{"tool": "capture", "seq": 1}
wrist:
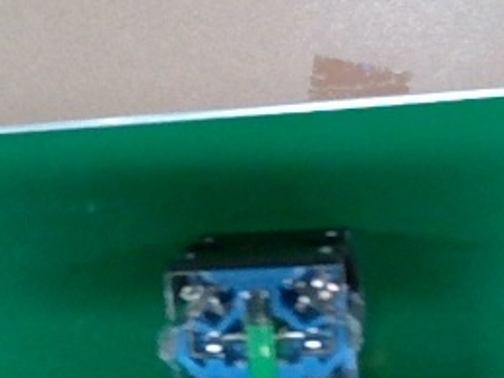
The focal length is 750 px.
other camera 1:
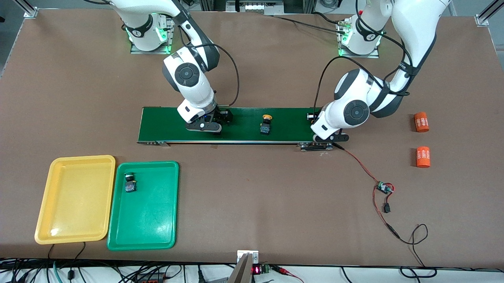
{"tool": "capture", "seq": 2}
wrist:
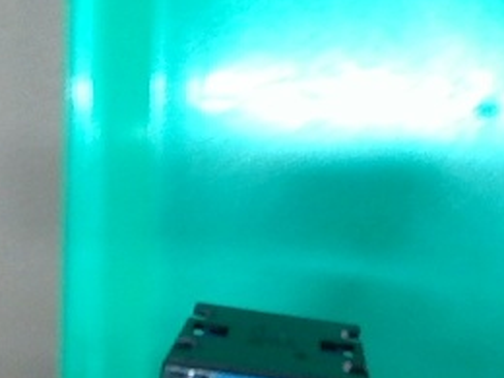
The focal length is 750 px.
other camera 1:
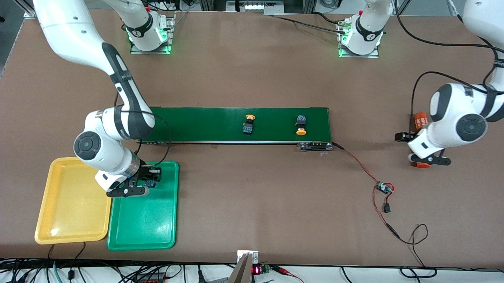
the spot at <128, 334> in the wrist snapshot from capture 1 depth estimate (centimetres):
17.1
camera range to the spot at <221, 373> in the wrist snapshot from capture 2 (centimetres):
13.4
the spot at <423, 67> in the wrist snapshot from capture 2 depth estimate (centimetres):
23.1
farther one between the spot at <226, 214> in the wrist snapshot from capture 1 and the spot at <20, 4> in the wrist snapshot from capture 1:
spot at <20, 4> in the wrist snapshot from capture 1
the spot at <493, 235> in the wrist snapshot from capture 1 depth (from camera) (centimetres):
15.5
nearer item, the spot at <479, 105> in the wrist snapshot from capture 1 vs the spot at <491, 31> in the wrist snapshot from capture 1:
spot at <479, 105> in the wrist snapshot from capture 1
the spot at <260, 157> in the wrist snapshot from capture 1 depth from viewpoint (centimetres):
16.0
